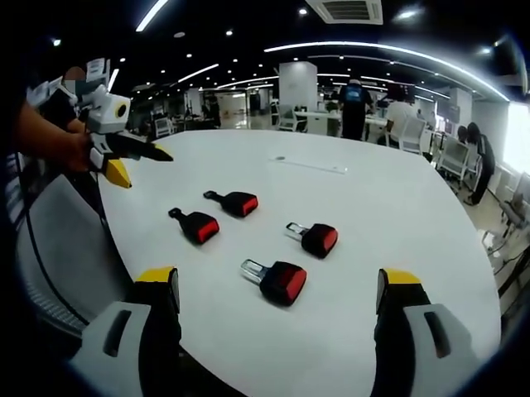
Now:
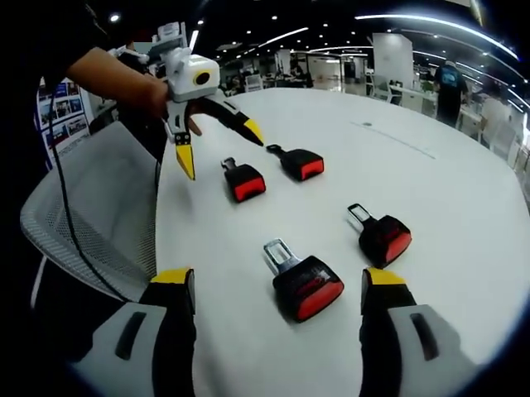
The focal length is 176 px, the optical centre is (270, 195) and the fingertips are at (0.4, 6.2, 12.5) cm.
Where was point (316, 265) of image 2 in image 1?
[284, 266]
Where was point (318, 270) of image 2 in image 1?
[285, 266]
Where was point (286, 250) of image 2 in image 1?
[257, 264]
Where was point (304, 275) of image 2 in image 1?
[279, 274]
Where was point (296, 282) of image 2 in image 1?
[275, 280]
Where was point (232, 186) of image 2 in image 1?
[192, 232]
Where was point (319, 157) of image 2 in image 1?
[252, 195]
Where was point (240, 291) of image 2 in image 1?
[236, 302]
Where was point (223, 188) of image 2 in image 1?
[182, 236]
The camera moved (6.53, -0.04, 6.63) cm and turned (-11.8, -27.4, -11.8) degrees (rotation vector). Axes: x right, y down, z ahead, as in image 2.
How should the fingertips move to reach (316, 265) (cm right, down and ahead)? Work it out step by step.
Match in image 1: (284, 266)
Lens distortion: too large to triangulate
Estimated depth ≈ 13.8 cm
Right of the camera ≈ 3.9 cm
Down from the camera ≈ 6.1 cm
From the fingertips = (right, down, depth) − fingertips = (3.9, 6.1, 13.8) − (0.4, 6.2, 12.5) = (3.5, -0.1, 1.3) cm
Would the fingertips close on that exact spot? maybe
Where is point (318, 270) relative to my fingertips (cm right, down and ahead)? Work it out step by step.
Match in image 1: (285, 266)
Lens distortion: too large to triangulate
Estimated depth ≈ 13.4 cm
Right of the camera ≈ 4.0 cm
Down from the camera ≈ 6.3 cm
From the fingertips = (right, down, depth) − fingertips = (4.0, 6.3, 13.4) − (0.4, 6.2, 12.5) = (3.6, 0.1, 0.9) cm
Would the fingertips close on that exact spot? maybe
